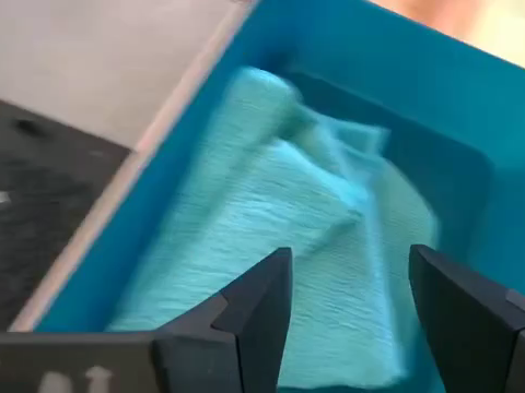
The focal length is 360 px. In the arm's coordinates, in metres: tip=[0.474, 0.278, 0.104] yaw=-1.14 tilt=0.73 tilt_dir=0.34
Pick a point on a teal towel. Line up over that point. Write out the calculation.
Teal towel: at (292, 230)
Where the gripper would land: (326, 290)
Offset right in the image ≈ -0.017 m
Offset up in the image ≈ 0.024 m
Image right, in the arm's axes = (cos(yaw), sin(yaw)) = (cos(-1.14), sin(-1.14)) = (0.418, -0.909)
Image up, in the arm's axes = (-sin(yaw), cos(yaw)) = (0.909, 0.418)
Move = offset right × image right + offset up × image up = -0.017 × (0.418, -0.909) + 0.024 × (0.909, 0.418) = (0.015, 0.025) m
New position = tip + move = (0.474, 0.278) + (0.015, 0.025) = (0.489, 0.303) m
Distance to move = √(0.015² + 0.025²) = 0.029 m
Lined up before moving (within 0.02 m)? 0.029 ≥ 0.02, so no
